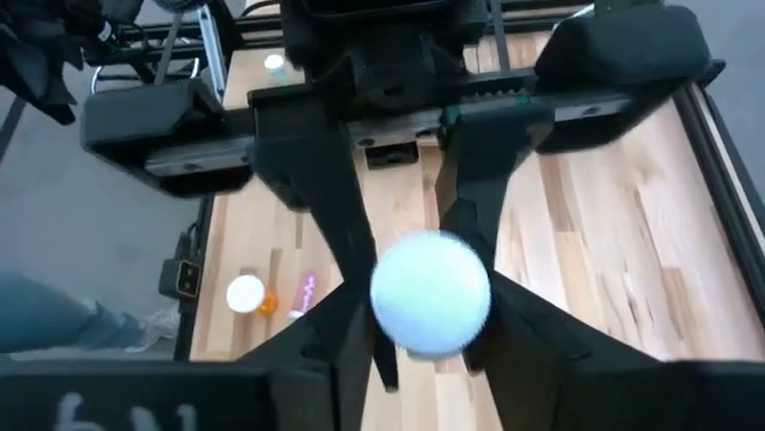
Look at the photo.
Query: Are my finger tips less than 1cm off from the cap?
[1] No
[2] Yes
Result: [1] No
